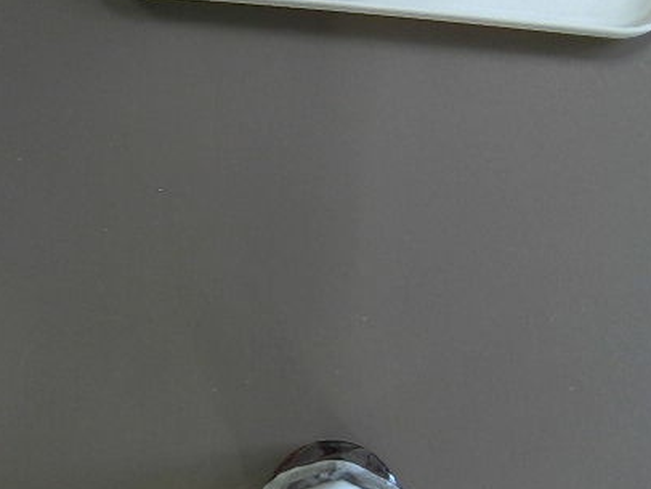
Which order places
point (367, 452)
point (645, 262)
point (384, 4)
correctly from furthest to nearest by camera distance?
point (384, 4)
point (645, 262)
point (367, 452)

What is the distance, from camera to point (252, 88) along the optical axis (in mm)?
387

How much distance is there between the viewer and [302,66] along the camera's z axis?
1.277ft

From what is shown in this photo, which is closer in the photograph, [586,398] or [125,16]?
[586,398]

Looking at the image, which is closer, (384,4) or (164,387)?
(164,387)

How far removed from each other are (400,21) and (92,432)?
26.0 centimetres

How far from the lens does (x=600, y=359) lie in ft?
1.176

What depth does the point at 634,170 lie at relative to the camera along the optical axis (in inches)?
14.85

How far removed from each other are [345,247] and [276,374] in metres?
0.071

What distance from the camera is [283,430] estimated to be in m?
0.351

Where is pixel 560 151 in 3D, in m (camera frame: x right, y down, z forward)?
(0.116, -0.046, 0.379)

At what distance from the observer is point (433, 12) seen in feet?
1.266

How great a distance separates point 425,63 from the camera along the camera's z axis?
1.277ft

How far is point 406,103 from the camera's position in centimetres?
38.5

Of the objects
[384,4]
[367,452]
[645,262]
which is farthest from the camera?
[384,4]

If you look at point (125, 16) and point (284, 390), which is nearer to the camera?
point (284, 390)

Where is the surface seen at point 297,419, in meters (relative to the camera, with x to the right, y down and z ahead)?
(-0.013, 0.084, 0.352)

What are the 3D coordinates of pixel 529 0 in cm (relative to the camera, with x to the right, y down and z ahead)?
(10.4, -12.4, 39.3)

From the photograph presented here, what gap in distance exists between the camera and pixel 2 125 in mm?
384

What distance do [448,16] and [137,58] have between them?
162 mm

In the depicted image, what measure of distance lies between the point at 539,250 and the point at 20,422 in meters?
0.268

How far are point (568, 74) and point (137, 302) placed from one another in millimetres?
245

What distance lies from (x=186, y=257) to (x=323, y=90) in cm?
11.1
